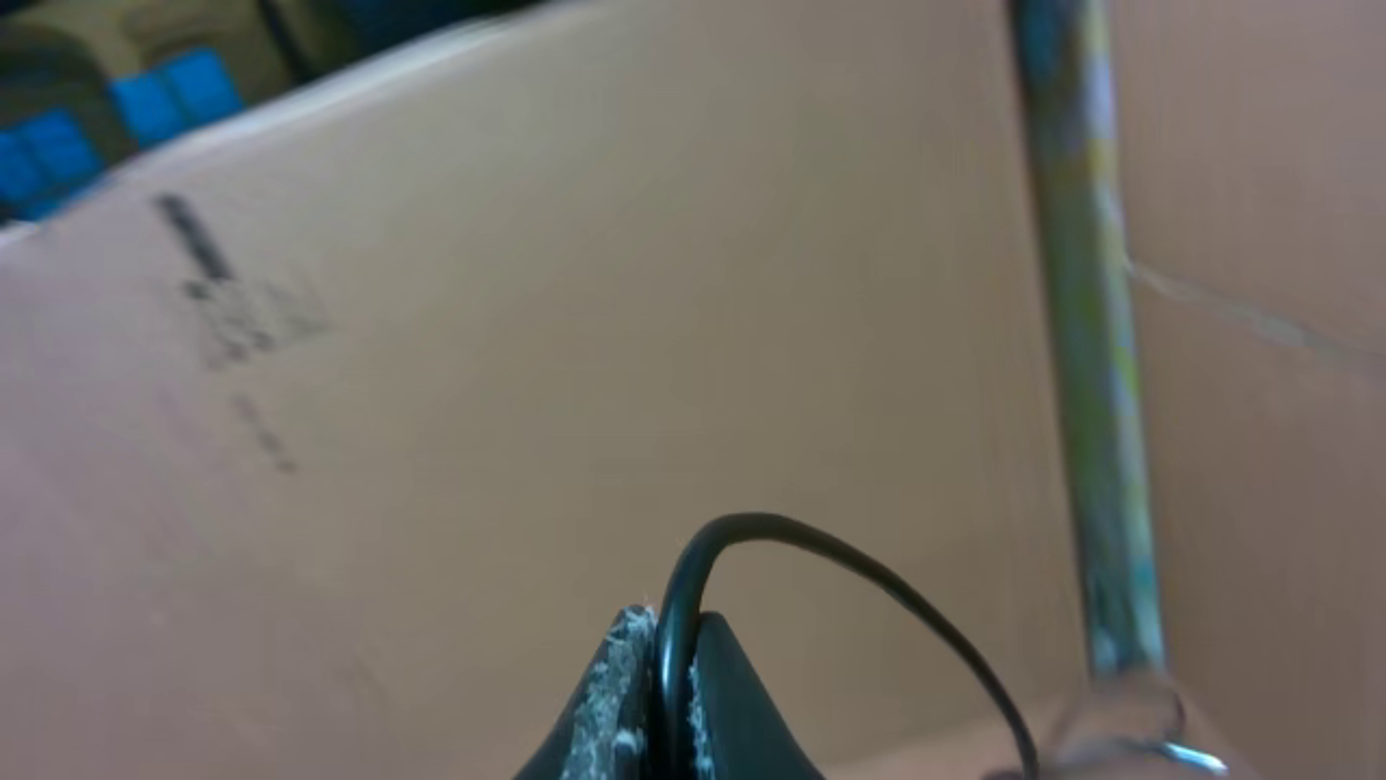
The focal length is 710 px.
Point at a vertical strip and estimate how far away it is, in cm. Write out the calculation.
Location: (1070, 100)
Edges: (1053, 338), (1132, 328)
Apparent size = √((1132 - 1053)² + (338 - 328)²) = 80 px
True size ≈ 6.2 cm
Depth = focal length · true size / apparent size = 710 · 6.2 / 80 = 55.0 cm
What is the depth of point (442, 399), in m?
0.56
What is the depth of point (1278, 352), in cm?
40.8
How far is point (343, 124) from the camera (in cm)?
47.6
